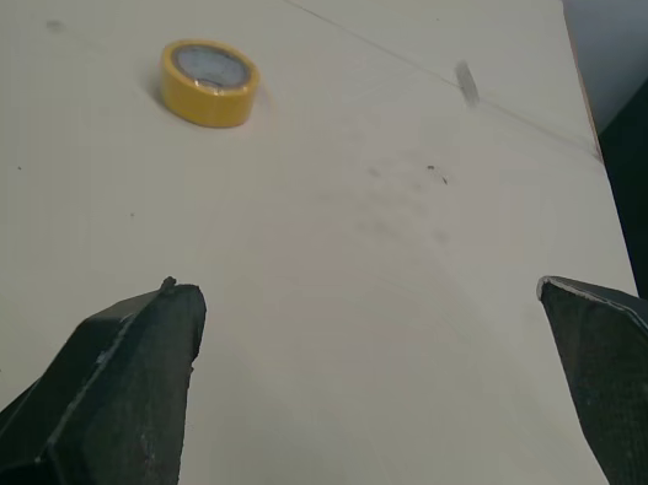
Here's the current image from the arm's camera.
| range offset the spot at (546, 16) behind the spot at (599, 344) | 51.6 cm |
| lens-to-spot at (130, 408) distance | 6.6 cm |
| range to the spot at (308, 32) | 34.0 cm |
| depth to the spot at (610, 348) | 7.4 cm |
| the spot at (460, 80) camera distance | 37.5 cm |
